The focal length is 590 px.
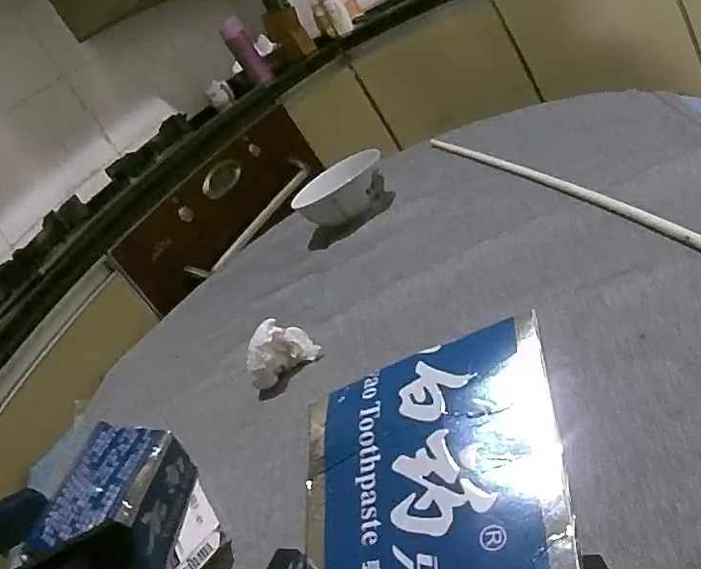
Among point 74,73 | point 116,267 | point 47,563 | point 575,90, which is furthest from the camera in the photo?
point 74,73

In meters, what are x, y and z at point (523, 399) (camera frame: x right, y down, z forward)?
(0.034, 0.022, 0.110)

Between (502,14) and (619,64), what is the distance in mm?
313

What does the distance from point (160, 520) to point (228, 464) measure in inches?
9.36

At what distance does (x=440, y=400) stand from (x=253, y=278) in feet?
2.139

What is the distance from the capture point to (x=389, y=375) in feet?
0.425

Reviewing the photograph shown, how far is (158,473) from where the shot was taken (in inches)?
7.60

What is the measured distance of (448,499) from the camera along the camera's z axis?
4.03 inches

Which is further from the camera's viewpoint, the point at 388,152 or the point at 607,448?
the point at 388,152

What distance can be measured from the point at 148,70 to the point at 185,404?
155.6 cm

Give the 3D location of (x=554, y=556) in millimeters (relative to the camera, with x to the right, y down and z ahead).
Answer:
(34, 45, 87)

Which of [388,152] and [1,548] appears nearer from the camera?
[1,548]

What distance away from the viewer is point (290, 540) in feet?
1.044

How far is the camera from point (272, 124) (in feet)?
4.116

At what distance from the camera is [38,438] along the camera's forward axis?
0.704 meters

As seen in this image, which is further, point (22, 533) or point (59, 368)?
point (59, 368)

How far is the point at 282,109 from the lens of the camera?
129.9 cm

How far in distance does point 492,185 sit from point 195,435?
365 millimetres

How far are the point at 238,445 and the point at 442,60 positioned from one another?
1311 millimetres

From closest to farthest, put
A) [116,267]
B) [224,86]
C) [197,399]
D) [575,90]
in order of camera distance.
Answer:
[197,399], [116,267], [575,90], [224,86]

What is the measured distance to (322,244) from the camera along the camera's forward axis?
69.8 cm

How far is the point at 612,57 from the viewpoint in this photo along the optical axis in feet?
4.261

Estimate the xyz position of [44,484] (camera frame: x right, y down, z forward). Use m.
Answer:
(-0.384, 0.222, 0.629)
